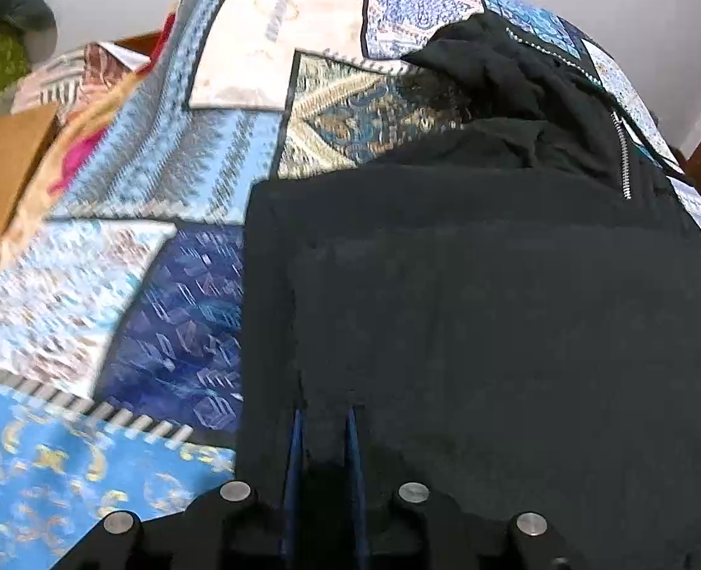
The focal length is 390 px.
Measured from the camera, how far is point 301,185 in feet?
0.73

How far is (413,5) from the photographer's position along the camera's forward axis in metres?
0.42

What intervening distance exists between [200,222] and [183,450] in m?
0.15

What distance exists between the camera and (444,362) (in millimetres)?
146

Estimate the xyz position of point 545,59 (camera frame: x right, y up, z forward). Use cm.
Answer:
(15.0, 17.5, 22.8)

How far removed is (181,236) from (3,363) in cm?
13.1

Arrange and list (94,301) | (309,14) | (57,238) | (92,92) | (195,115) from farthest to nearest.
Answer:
(92,92) → (309,14) → (195,115) → (57,238) → (94,301)

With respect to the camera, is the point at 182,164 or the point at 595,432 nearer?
the point at 595,432

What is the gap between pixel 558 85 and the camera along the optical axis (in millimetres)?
219

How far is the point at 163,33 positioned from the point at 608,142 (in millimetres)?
524

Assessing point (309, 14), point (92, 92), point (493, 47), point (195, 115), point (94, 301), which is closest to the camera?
point (94, 301)

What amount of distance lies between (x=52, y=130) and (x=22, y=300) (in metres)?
0.46

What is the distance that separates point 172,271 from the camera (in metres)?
0.20

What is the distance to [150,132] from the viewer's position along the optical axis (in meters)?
0.29

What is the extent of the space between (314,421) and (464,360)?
6.3cm

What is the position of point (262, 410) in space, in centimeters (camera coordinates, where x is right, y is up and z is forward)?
(-3.5, -5.0, 14.4)

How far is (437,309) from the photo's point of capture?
0.516ft

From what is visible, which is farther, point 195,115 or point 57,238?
point 195,115

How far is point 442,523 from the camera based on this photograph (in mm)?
65

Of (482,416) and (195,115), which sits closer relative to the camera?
(482,416)

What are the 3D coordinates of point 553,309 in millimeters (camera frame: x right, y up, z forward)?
(93, -9, 158)

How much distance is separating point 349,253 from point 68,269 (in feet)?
0.56

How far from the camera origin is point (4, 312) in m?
0.15
